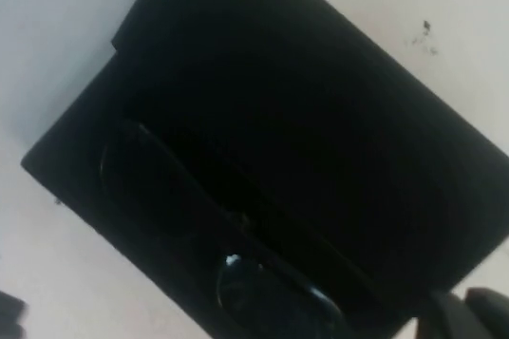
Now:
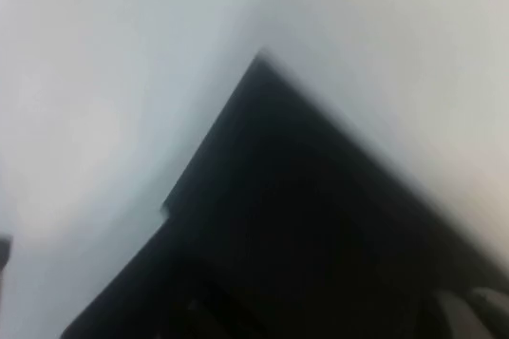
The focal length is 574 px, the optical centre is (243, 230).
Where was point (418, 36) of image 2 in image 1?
out of view
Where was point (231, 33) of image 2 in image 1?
out of view
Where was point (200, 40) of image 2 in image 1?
out of view
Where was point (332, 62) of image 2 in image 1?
out of view
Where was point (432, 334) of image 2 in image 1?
on the gripper
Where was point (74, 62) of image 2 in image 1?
out of view
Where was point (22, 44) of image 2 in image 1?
out of view
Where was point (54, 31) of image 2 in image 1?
out of view
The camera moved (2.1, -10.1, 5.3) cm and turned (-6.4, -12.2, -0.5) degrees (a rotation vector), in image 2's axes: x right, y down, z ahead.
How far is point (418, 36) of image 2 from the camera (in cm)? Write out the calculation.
Same point in image 1: out of view, so can't triangulate
Depth by eye: about 23.7 cm
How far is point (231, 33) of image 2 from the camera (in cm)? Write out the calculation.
Same point in image 1: out of view, so can't triangulate
Depth by eye: about 26.6 cm
